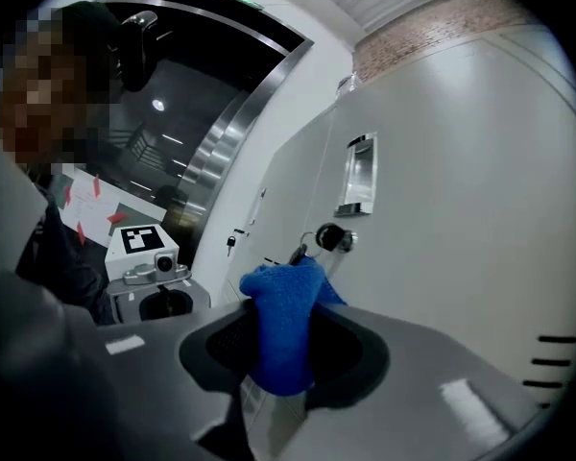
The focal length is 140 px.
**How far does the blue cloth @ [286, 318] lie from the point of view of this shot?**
Around 8.2cm.

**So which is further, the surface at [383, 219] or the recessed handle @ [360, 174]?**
The recessed handle @ [360, 174].

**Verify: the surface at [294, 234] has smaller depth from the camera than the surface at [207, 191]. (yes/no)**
Yes.

